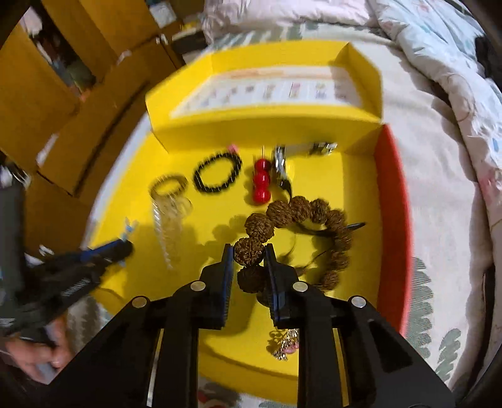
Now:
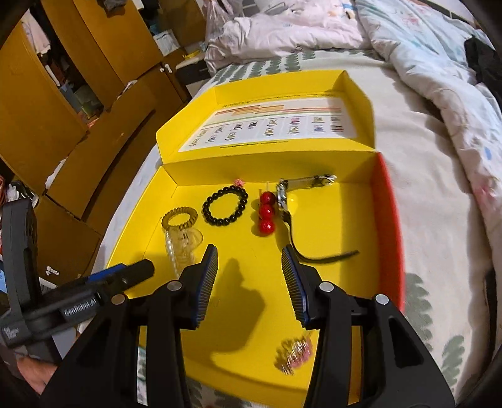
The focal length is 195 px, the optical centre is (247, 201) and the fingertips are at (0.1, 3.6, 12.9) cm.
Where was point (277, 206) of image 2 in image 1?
[273, 173]
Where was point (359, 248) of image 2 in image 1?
[362, 222]
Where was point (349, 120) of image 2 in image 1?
[354, 90]
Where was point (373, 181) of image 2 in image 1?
[378, 153]
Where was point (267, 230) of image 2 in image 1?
[262, 200]
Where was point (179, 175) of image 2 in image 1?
[170, 141]
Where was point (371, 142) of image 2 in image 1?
[378, 112]
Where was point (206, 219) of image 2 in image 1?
[197, 187]
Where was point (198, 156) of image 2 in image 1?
[190, 122]
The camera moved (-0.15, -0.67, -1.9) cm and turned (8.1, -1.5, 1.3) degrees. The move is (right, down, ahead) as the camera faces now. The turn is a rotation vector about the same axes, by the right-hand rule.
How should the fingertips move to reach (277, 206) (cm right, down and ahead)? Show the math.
In image 1: (273, 173)
Lens distortion: small
Without the rotation = (273, 173) rotated by (-8.1, 1.5, -1.3) degrees = (278, 200)
Parallax in y = 200 - 206 = -6 px, too small to triangulate
Estimated depth ≈ 23.3 cm
Right of the camera = (x - centre x) × depth / focal length = (277 - 247) × 23.3 / 195 = 3.6 cm
Down from the camera = (y - centre y) × depth / focal length = (206 - 201) × 23.3 / 195 = 0.6 cm
Offset = (right, down, depth) - fingertips = (3.6, 0.6, 23.3) - (0.1, 3.6, 12.9) = (3.5, -3.0, 10.4) cm
Between the fingers? no
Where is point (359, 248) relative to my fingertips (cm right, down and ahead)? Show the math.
In image 1: (362, 222)
Lens distortion: too large to triangulate
Estimated depth ≈ 17.6 cm
Right of the camera ≈ 11.8 cm
Down from the camera ≈ 4.9 cm
Offset = (right, down, depth) - fingertips = (11.8, 4.9, 17.6) - (0.1, 3.6, 12.9) = (11.7, 1.3, 4.7) cm
Between the fingers? no
